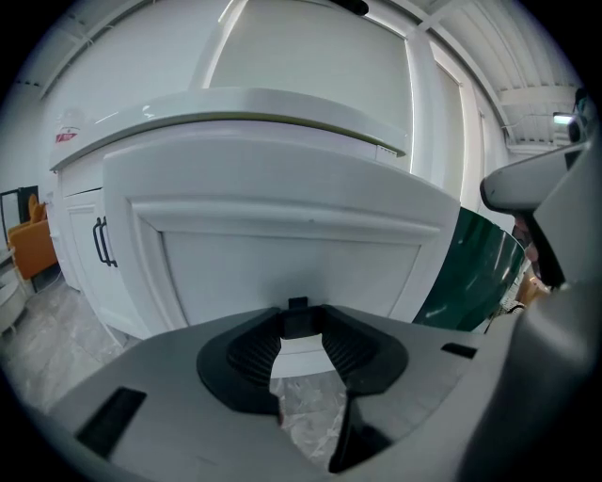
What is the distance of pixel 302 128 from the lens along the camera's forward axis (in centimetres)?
19.1

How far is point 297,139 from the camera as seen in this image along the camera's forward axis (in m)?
0.20

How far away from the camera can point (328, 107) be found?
0.578ft

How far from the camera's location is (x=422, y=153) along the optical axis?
2.614ft

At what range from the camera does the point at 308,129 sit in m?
0.19

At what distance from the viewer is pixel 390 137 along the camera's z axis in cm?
20.9

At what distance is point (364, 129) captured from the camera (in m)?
0.20

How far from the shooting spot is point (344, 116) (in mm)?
185

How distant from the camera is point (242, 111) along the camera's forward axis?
0.16 meters
